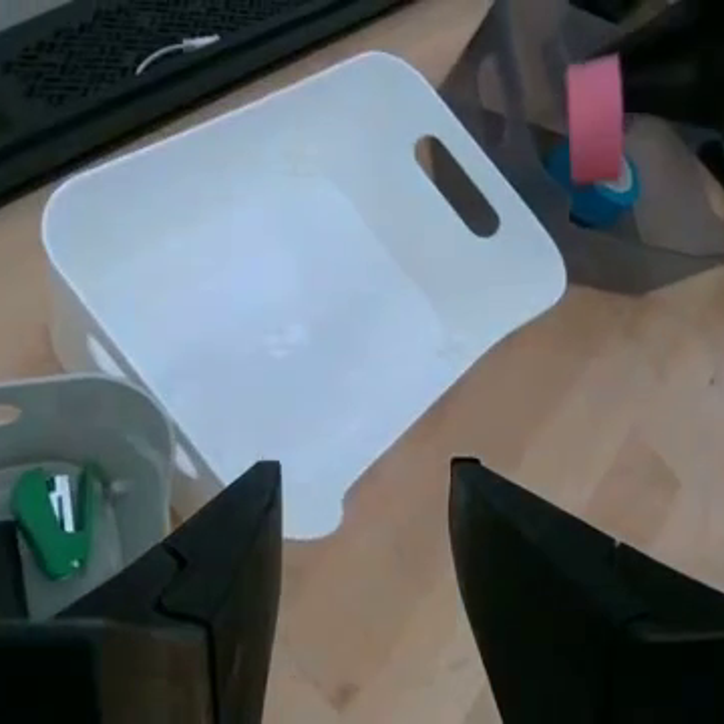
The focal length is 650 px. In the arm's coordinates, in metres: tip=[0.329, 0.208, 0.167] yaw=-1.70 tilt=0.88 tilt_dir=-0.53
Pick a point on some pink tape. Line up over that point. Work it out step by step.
Pink tape: pixel (592, 81)
Spot straight below the gripper: (141, 587)
Gap right in the image ≈ 0.181 m
Gap up in the image ≈ 0.245 m
Image right, in the arm's axes = (cos(yaw), sin(yaw)) = (cos(-1.70), sin(-1.70)) = (-0.129, -0.992)
Image up, in the arm's axes = (-sin(yaw), cos(yaw)) = (0.992, -0.129)
Move = gap right * image right + gap up * image up = 0.181 * (-0.129, -0.992) + 0.245 * (0.992, -0.129) = (0.220, -0.211) m
New position = tip + move = (0.329, 0.208) + (0.220, -0.211) = (0.549, -0.003) m
Length of the move = sqrt(0.220^2 + (-0.211)^2) = 0.305 m
Already lined up (within 0.02 m)? 0.305 >= 0.02, so no
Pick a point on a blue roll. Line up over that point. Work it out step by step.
Blue roll: pixel (606, 200)
Spot straight below the gripper: (141, 587)
Gap right in the image ≈ 0.270 m
Gap up in the image ≈ 0.252 m
Image right, in the arm's axes = (cos(yaw), sin(yaw)) = (cos(-1.70), sin(-1.70)) = (-0.129, -0.992)
Image up, in the arm's axes = (-sin(yaw), cos(yaw)) = (0.992, -0.129)
Move = gap right * image right + gap up * image up = 0.270 * (-0.129, -0.992) + 0.252 * (0.992, -0.129) = (0.215, -0.300) m
New position = tip + move = (0.329, 0.208) + (0.215, -0.300) = (0.544, -0.092) m
Length of the move = sqrt(0.215^2 + (-0.300)^2) = 0.369 m
Already lined up (within 0.02 m)? 0.369 >= 0.02, so no
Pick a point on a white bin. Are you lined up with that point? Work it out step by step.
White bin: pixel (280, 282)
Spot straight below the gripper: (141, 587)
Gap right in the image ≈ 0.052 m
Gap up in the image ≈ 0.146 m
Image right, in the arm's axes = (cos(yaw), sin(yaw)) = (cos(-1.70), sin(-1.70)) = (-0.129, -0.992)
Image up, in the arm's axes = (-sin(yaw), cos(yaw)) = (0.992, -0.129)
Move = gap right * image right + gap up * image up = 0.052 * (-0.129, -0.992) + 0.146 * (0.992, -0.129) = (0.138, -0.070) m
New position = tip + move = (0.329, 0.208) + (0.138, -0.070) = (0.467, 0.138) m
Length of the move = sqrt(0.138^2 + (-0.070)^2) = 0.155 m
Lined up (within 0.02 m)? 0.155 >= 0.02, so no
